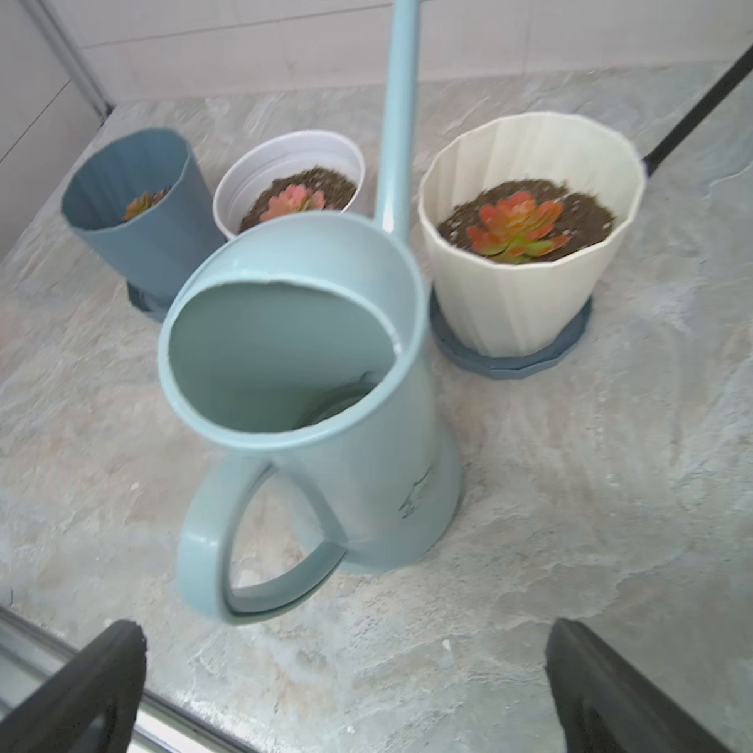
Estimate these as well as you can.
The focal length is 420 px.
Q: image from the wrist: is it up or down to get on the blue pot at (154, 246)
A: up
Q: Is the blue pot at (154, 246) to the gripper's left or to its right?
A: left
Q: By how much should the gripper move forward to bring its tips level with the blue pot at (154, 246) in mm?
A: roughly 360 millimetres
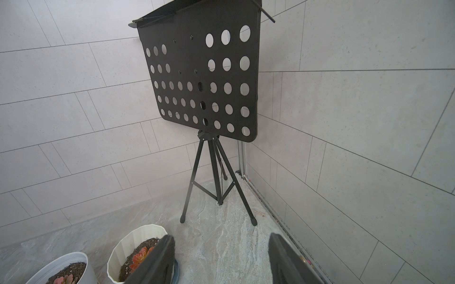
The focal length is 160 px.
Q: image from the wrist: is it up or down to get on the music stand at (199, 37)
A: up
Q: Is the music stand at (199, 37) to the gripper's left or to its right?
A: left
Q: By how much should the gripper move forward to bring its tips level with the music stand at (199, 37) in mm?
A: roughly 349 millimetres
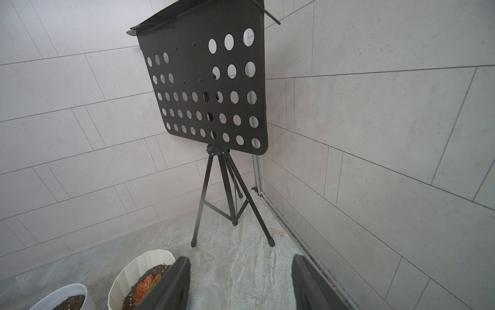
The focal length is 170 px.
Q: image from the wrist: is it up or down to get on the music stand at (201, 40)
A: up
Q: Is the music stand at (201, 40) to the gripper's left or to its right?
A: left
Q: By how much should the gripper move forward to bring its tips level with the music stand at (201, 40) in mm?
A: roughly 349 millimetres
